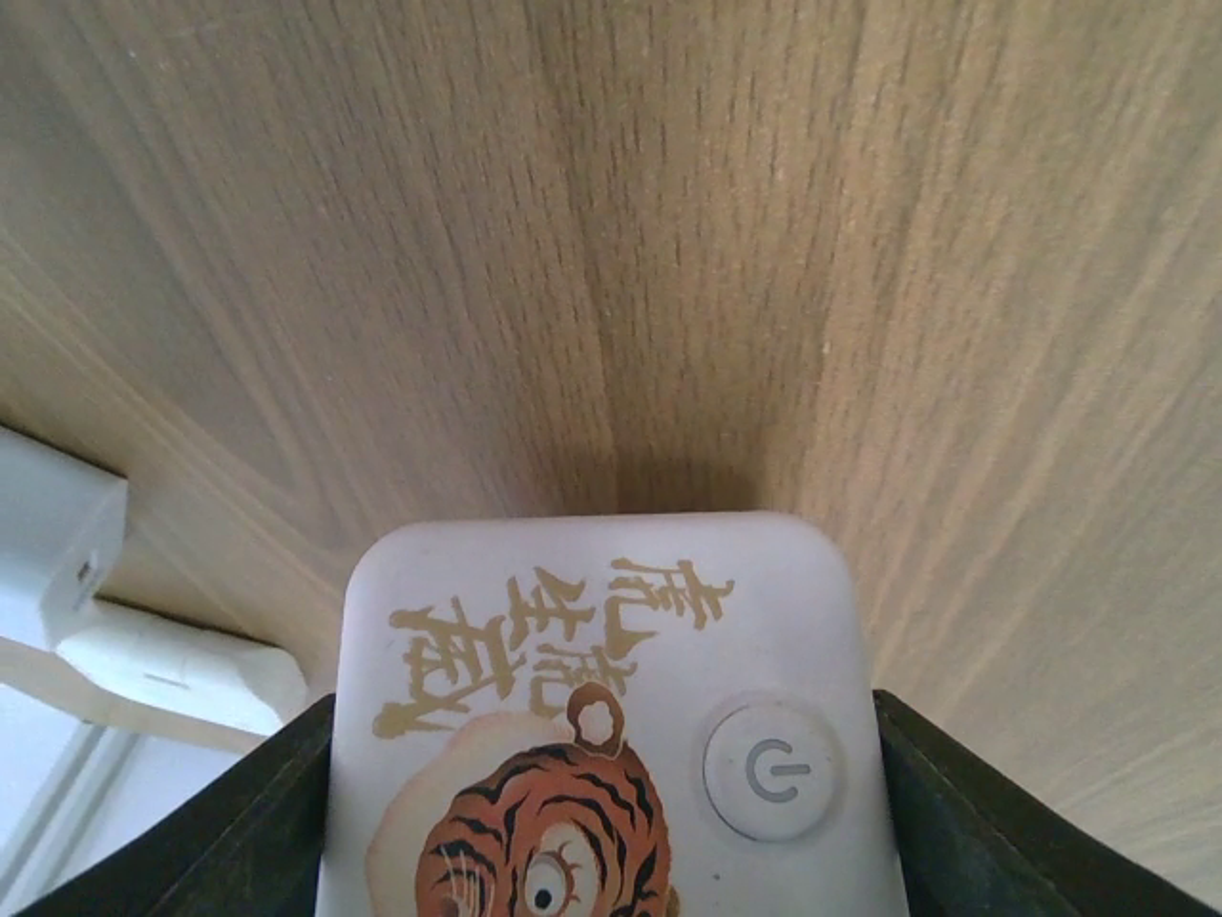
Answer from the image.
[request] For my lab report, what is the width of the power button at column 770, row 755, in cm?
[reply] About 1.4 cm
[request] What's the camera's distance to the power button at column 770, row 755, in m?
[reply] About 0.073 m
